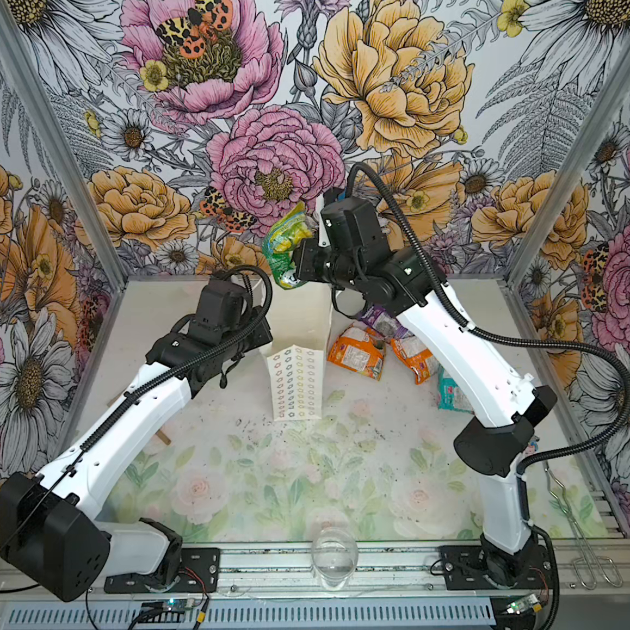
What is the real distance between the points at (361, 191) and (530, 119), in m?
0.401
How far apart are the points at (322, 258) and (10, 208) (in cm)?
64.1
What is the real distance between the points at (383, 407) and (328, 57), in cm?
76.1
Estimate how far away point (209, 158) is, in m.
0.987
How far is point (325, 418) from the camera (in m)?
0.950
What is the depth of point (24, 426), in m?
0.849
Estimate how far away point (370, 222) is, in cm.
52.1
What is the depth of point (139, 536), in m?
0.584
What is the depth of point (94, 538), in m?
0.427
